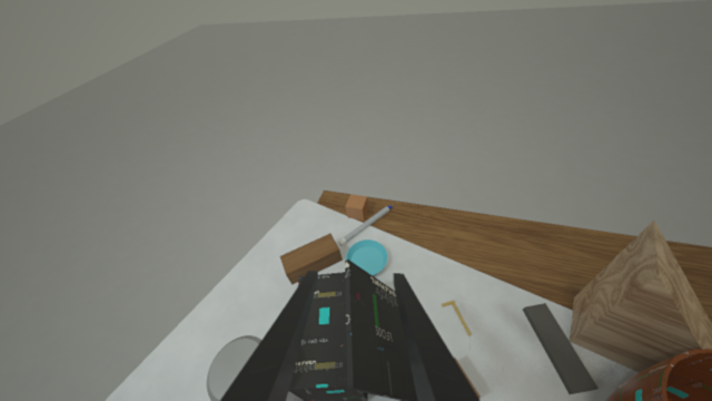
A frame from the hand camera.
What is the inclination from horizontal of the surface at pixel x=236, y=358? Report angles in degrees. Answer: 0
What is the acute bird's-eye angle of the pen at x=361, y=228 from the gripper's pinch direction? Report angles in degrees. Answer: 40
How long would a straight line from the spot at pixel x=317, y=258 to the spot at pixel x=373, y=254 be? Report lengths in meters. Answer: 0.09
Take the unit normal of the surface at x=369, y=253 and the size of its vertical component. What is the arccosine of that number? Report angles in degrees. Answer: 1
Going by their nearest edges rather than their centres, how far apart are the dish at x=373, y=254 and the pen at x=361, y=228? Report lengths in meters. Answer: 0.02
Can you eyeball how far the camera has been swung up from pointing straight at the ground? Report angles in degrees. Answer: 44
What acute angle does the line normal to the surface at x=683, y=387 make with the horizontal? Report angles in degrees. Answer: 6
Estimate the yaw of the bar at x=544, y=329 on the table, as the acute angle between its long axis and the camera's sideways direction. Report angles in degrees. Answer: 82
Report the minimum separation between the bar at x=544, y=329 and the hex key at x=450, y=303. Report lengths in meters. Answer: 0.07
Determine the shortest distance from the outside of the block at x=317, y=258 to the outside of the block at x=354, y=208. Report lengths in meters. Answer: 0.06
